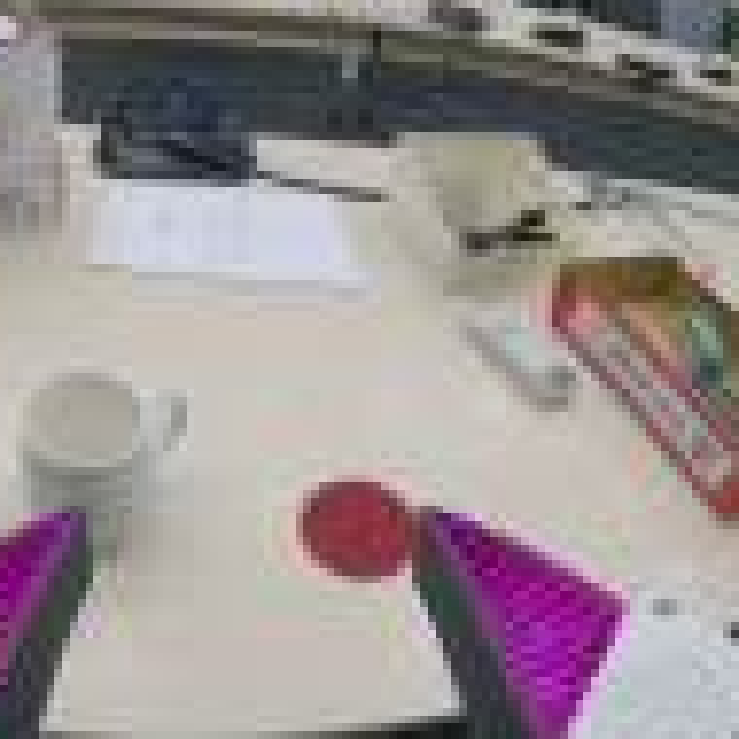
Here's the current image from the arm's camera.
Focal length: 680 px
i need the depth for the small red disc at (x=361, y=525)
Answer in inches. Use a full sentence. The small red disc at (x=361, y=525) sits 19.8 inches from the camera.
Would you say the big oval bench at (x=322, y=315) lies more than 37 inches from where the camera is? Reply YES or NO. NO
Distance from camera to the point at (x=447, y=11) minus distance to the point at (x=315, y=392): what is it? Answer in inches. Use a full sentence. The point at (x=447, y=11) sits deeper in the scene than the point at (x=315, y=392), by 55.0 inches.
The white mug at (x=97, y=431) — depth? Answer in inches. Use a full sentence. From the lens, the white mug at (x=97, y=431) is about 17.3 inches away.
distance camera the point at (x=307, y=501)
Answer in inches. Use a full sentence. The depth of the point at (x=307, y=501) is 20.0 inches.
